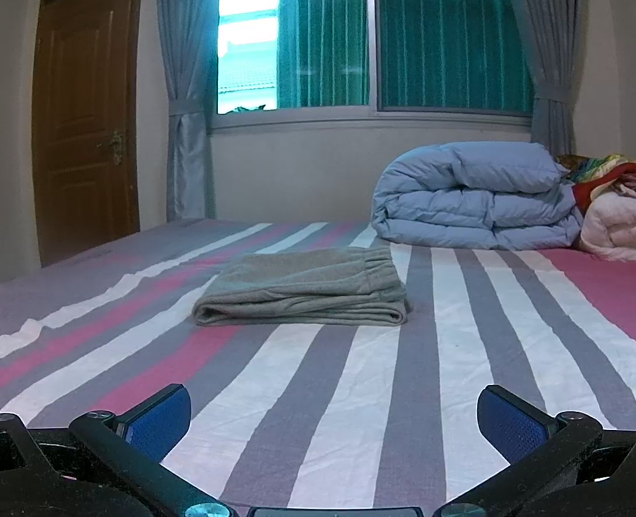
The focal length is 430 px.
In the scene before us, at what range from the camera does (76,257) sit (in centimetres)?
103.9

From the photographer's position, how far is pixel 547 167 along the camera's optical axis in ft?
3.092

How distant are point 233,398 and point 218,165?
70.44 inches

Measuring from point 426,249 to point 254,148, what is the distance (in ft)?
4.087

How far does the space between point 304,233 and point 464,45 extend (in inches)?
51.14

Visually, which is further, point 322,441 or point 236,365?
point 236,365

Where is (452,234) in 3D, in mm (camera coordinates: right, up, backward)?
(331, 62, -1034)

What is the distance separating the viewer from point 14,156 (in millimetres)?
2048

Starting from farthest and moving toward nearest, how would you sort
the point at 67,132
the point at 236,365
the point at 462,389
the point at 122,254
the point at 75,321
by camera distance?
the point at 67,132, the point at 122,254, the point at 75,321, the point at 236,365, the point at 462,389

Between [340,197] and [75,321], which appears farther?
[340,197]

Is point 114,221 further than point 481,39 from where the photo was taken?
Yes

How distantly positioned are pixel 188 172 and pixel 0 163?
1.236m

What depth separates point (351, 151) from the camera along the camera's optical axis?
1926mm

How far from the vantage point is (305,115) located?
194.5cm

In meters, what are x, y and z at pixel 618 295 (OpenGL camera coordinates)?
(0.507, -0.055, -0.607)

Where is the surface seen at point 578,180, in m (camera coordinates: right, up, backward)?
(0.675, 0.216, -0.977)

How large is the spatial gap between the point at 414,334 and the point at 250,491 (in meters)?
0.306

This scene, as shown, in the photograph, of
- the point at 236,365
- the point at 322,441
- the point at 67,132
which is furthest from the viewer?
the point at 67,132

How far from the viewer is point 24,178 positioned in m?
2.137

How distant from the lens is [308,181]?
6.468ft

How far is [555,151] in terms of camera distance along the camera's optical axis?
1666 mm

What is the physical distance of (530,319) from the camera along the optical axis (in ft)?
1.712

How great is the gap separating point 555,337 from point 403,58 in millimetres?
1747
